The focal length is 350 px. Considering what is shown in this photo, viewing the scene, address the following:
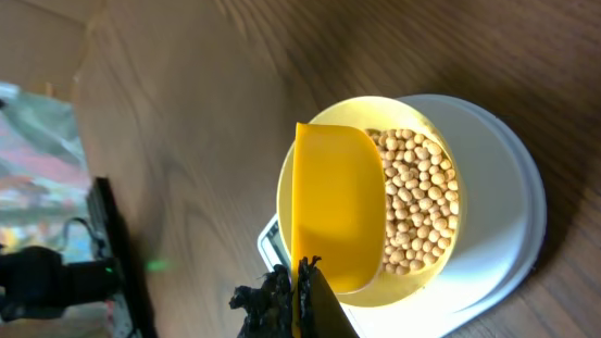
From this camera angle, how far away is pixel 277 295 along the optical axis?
0.271ft

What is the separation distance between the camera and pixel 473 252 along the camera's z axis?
20.0cm

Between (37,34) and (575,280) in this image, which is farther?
(37,34)

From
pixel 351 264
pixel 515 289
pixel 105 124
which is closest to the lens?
pixel 351 264

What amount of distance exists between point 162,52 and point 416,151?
47.3 cm

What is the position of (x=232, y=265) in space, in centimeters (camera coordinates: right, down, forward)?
(-7.6, 10.7, 38.7)

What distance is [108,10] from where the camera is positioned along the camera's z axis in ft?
2.397

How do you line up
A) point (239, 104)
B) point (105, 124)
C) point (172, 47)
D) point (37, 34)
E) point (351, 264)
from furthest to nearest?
point (37, 34) > point (105, 124) > point (172, 47) > point (239, 104) > point (351, 264)

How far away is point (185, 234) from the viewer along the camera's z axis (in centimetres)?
45.3

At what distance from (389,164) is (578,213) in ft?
0.349

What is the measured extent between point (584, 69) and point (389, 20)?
0.458 feet

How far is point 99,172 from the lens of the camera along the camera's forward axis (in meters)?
0.667

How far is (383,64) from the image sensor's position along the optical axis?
0.294 m

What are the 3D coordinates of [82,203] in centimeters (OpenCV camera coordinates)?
(-72.4, 11.5, 112.8)

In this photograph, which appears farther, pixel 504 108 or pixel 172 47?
pixel 172 47

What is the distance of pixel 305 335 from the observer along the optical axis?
6.6cm

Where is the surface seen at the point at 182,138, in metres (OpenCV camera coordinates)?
(-0.165, -0.042, 0.483)

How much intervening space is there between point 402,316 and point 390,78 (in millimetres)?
179

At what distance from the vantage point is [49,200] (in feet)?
3.453

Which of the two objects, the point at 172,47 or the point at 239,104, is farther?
the point at 172,47

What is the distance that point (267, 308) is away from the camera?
0.251 feet

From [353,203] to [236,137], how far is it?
307 mm

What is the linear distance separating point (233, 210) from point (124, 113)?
1.174ft
